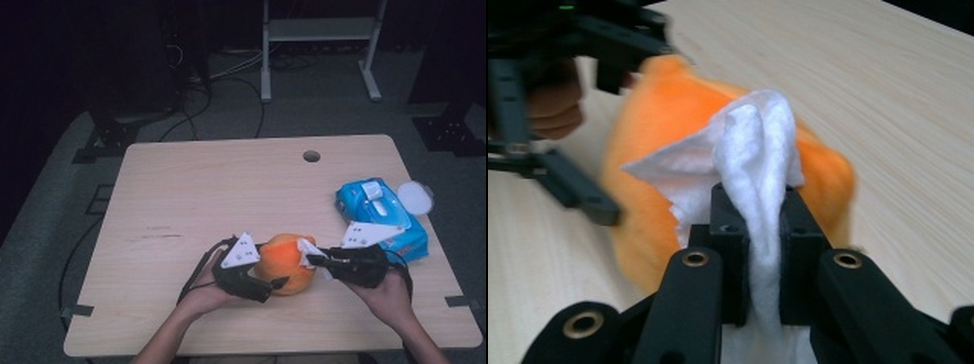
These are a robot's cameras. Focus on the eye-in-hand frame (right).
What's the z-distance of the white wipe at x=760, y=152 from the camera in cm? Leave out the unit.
9.5
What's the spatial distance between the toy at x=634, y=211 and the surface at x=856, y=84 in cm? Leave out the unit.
31.8
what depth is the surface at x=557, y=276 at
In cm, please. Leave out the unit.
21.6
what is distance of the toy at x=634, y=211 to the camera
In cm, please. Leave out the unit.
12.9
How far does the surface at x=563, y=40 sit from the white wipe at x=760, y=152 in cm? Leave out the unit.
13.3
